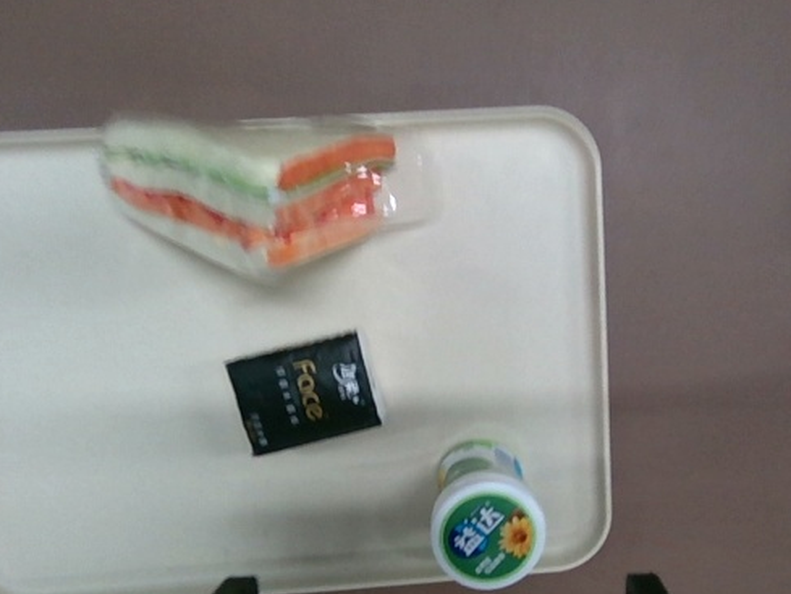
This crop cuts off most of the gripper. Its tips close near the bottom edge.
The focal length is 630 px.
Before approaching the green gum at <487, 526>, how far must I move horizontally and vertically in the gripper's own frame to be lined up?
right: 0.9 centimeters, down: 3.9 centimeters
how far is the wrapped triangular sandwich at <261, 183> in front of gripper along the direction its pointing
10.6 centimeters
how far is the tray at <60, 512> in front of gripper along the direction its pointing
20.1 centimeters
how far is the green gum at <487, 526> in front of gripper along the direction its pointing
13.4 centimeters
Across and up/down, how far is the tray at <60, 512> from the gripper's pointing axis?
left: 24.2 centimeters, down: 5.9 centimeters
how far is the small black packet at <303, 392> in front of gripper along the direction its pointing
18.0 centimeters
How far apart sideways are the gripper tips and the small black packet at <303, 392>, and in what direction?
left: 8.9 centimeters
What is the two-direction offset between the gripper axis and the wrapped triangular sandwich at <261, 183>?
left: 8.0 centimeters, up: 11.3 centimeters
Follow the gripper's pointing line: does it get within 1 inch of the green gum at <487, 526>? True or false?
false
